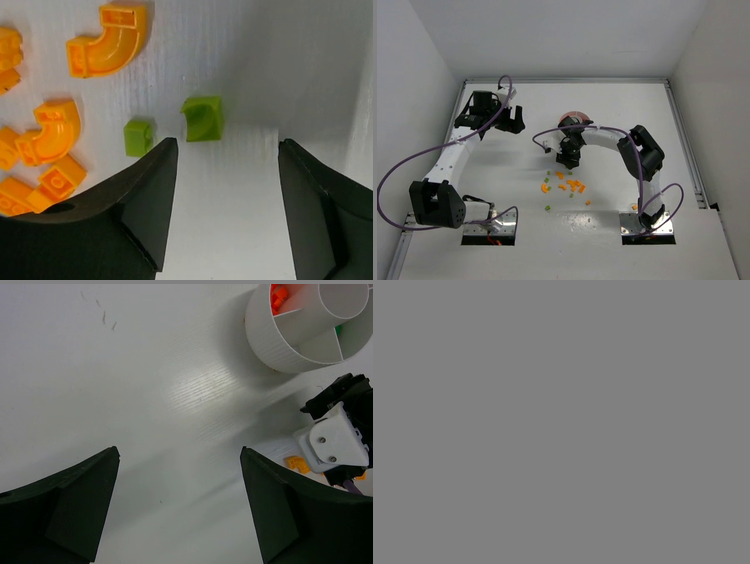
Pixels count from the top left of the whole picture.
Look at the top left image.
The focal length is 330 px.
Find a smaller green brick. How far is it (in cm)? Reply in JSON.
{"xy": [138, 135], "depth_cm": 15.4}
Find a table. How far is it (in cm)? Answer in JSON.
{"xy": [227, 141], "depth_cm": 15.5}
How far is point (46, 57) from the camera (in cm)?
14.9
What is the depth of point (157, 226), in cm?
10.7
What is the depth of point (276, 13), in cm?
12.9
